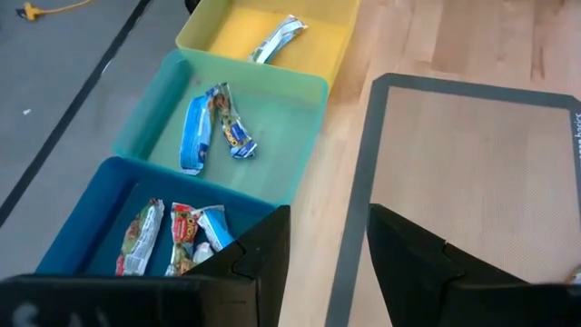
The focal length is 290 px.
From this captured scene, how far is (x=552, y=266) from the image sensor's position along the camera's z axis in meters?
0.34

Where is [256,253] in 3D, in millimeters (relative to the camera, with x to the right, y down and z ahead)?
(-8, 20, 67)

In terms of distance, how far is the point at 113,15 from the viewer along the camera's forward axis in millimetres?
1945

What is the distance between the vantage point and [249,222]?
1.287ft

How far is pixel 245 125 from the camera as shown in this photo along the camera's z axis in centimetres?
45.7

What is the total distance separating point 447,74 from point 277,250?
477mm

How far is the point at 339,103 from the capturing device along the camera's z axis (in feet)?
1.50

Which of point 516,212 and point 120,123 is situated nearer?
point 516,212

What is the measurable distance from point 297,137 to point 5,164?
1.89 metres

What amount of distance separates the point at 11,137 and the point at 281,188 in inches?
77.67

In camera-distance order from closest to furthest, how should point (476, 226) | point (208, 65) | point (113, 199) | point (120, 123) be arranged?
point (476, 226) → point (113, 199) → point (208, 65) → point (120, 123)

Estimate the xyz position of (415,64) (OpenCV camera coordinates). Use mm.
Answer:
(196, -163, 468)

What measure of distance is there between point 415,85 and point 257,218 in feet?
1.02

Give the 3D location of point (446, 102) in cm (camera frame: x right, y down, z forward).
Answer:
(22.8, -9.6, 43.5)

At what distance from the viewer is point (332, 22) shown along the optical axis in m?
0.52

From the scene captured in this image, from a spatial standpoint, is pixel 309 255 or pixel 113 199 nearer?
pixel 309 255

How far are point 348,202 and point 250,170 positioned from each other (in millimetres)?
146

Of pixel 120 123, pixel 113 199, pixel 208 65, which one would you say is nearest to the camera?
pixel 113 199

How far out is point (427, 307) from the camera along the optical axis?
6.4 cm

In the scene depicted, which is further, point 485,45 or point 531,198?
point 485,45

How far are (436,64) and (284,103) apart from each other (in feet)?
0.81

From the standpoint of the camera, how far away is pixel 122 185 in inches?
16.36

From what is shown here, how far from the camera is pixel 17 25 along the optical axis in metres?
2.00
